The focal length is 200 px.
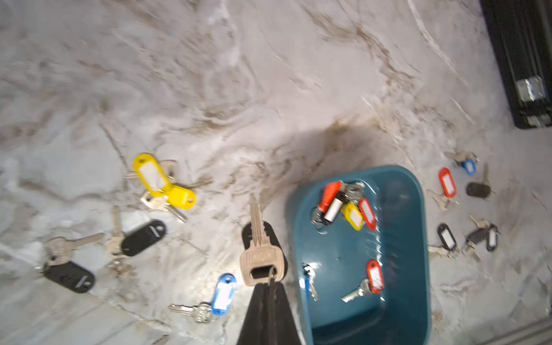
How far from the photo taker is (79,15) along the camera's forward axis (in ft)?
0.64

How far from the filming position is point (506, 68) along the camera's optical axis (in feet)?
1.11

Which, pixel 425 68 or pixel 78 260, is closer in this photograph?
pixel 78 260

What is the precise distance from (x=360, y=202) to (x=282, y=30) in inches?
9.01

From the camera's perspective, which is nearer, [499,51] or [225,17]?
[225,17]

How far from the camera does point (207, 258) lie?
0.791ft

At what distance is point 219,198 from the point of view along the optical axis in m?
0.24

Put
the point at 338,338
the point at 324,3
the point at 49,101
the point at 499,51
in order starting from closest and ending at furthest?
1. the point at 49,101
2. the point at 324,3
3. the point at 338,338
4. the point at 499,51

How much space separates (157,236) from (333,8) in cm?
33.5

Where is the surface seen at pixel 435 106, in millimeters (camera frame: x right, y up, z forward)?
(242, 93, 319)

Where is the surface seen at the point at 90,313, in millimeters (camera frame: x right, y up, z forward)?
(-202, -143, 211)

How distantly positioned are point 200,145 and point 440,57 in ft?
1.20

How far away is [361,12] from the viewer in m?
0.28

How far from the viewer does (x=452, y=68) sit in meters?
0.32

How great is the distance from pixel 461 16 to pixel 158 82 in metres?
0.44

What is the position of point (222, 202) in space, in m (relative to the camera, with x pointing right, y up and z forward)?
(-0.065, -0.034, 0.242)

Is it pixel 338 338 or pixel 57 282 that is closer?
pixel 57 282

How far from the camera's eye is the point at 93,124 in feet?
0.67

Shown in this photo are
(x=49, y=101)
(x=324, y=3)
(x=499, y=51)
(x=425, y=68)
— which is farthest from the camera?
(x=499, y=51)

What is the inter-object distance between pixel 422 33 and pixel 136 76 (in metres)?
0.38

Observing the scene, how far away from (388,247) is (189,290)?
0.873ft

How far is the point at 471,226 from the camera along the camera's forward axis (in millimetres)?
359

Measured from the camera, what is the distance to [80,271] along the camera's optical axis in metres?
0.20
